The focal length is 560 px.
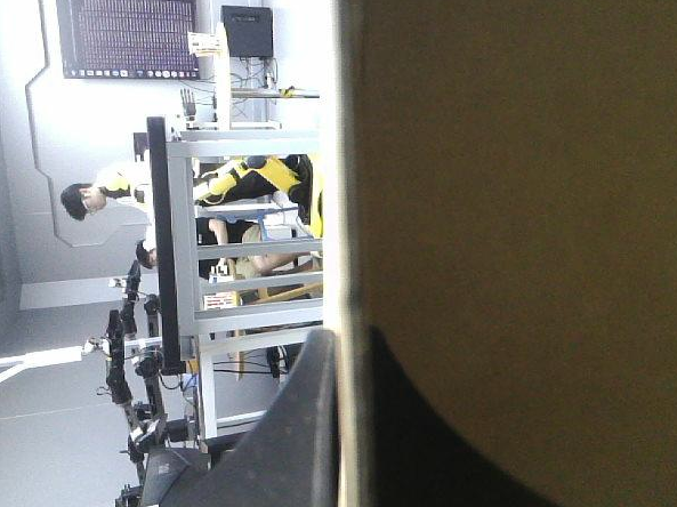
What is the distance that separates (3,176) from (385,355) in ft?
19.16

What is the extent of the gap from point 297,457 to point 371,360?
0.03 meters

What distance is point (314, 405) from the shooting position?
87mm

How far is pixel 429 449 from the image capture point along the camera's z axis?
7.5 centimetres

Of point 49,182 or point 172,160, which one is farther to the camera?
point 49,182

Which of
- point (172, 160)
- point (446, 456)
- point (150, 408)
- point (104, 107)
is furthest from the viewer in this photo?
point (104, 107)

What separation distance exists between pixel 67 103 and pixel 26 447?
2.91 metres

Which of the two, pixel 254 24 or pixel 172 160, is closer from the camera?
pixel 172 160

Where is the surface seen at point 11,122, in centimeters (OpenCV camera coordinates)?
(-286.9, -115.5, 497.0)

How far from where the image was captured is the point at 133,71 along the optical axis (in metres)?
5.20

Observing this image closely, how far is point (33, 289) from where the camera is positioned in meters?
5.34

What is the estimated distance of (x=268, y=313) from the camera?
336.6cm

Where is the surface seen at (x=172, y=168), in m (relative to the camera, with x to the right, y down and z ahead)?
(-0.765, -0.395, 2.602)

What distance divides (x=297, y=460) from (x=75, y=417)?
4.79m

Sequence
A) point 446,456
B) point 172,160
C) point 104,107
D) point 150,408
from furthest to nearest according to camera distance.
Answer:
1. point 104,107
2. point 150,408
3. point 172,160
4. point 446,456

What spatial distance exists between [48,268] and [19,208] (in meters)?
0.62

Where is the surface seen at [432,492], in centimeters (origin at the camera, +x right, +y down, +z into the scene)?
(1.0, 2.7, 6.5)

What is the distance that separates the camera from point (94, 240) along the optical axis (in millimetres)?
5413

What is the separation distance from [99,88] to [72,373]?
2532 millimetres

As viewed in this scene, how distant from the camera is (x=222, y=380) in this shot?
4776mm

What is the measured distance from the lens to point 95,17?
498.4 centimetres

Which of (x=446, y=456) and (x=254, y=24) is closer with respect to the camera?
(x=446, y=456)

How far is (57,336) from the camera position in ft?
16.38
